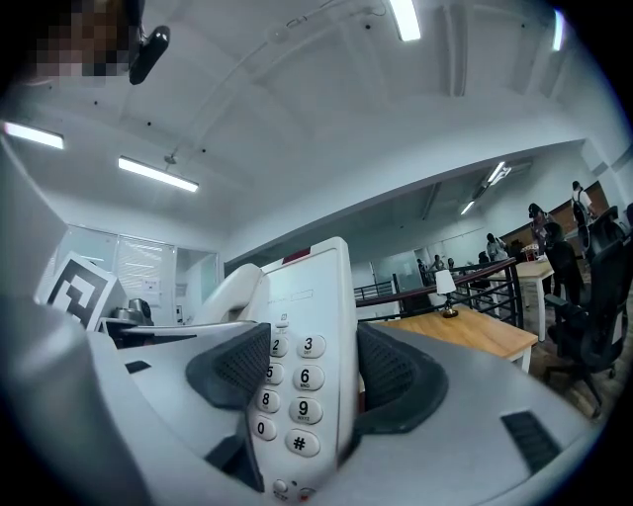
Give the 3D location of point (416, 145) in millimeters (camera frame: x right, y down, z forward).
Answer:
(1327, -1359, 1478)

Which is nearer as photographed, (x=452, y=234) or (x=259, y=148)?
(x=259, y=148)

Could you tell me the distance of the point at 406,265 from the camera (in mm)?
6280

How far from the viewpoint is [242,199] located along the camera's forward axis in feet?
10.65

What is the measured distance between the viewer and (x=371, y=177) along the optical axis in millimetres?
1753

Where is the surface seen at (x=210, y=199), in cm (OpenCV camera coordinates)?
(-251.7, -122.9, 306.0)

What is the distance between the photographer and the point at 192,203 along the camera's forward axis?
2873mm

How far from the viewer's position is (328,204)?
201.8cm

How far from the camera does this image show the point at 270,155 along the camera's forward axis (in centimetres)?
251.4

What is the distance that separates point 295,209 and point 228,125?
1809 millimetres

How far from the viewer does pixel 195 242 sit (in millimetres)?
2698

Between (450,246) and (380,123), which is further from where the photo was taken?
(450,246)

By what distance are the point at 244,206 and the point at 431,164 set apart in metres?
3.50

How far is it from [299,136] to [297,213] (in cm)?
143.9

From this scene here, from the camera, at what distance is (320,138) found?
223.2 cm

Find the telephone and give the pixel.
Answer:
(303, 380)

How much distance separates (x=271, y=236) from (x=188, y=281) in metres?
2.12
